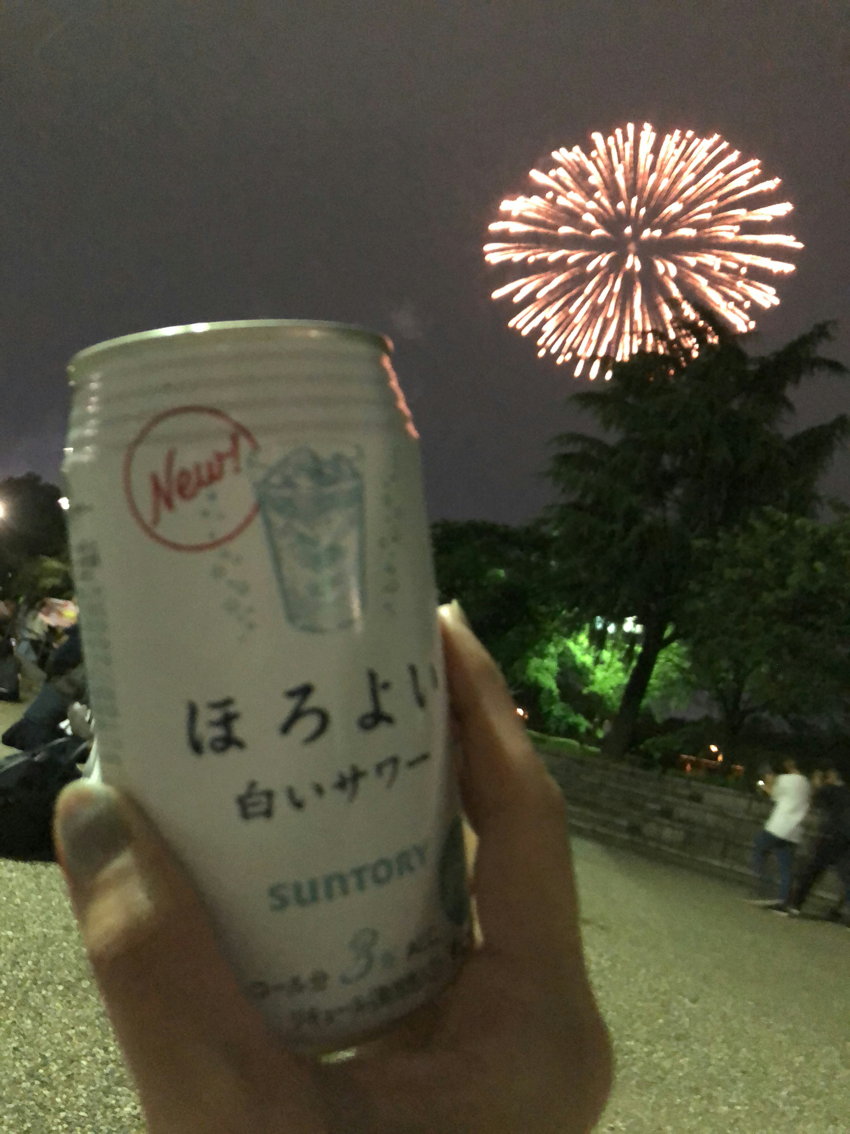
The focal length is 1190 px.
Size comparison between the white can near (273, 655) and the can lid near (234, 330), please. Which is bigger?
The white can.
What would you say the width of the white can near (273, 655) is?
6.0 centimetres.
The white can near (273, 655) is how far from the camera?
19.9 centimetres.
